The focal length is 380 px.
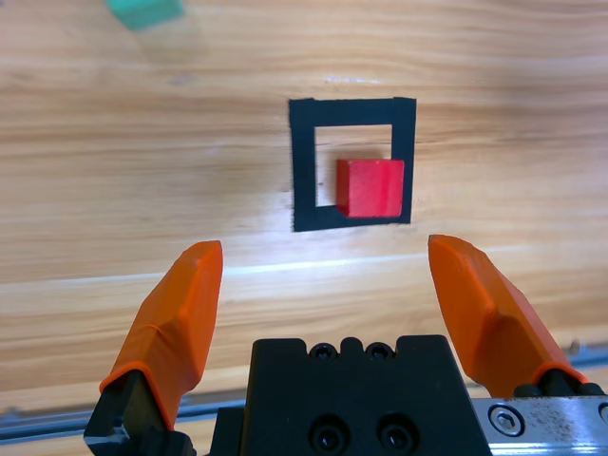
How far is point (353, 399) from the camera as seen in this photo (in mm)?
68

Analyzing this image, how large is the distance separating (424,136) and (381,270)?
4.64 inches

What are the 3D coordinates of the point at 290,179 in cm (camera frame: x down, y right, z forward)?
(-4.1, -1.0, 29.6)

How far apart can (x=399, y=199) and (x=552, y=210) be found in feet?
0.562

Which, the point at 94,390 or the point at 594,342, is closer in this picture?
the point at 94,390

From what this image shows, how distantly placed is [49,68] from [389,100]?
0.245m

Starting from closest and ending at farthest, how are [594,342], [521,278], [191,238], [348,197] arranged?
[348,197], [191,238], [521,278], [594,342]

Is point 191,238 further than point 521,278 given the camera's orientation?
No

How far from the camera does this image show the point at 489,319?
3.87 inches

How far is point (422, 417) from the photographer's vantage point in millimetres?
65

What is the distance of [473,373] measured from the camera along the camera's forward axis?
0.108 metres

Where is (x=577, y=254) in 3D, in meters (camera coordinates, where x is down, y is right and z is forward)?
(0.022, 0.262, 0.354)

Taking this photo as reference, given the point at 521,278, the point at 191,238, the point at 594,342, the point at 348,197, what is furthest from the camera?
the point at 594,342

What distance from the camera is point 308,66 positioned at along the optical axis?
27.8 centimetres

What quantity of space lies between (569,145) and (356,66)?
0.673 ft

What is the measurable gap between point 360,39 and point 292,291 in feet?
0.676

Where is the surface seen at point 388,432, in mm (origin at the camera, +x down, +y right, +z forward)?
(35, 15, 64)

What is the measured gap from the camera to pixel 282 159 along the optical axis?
29.1 centimetres

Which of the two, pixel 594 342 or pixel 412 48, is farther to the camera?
pixel 594 342

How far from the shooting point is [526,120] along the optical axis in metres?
0.315

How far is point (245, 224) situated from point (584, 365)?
14.36 inches

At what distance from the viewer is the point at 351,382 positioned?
0.072 meters

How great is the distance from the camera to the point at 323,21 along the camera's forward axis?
0.272 metres
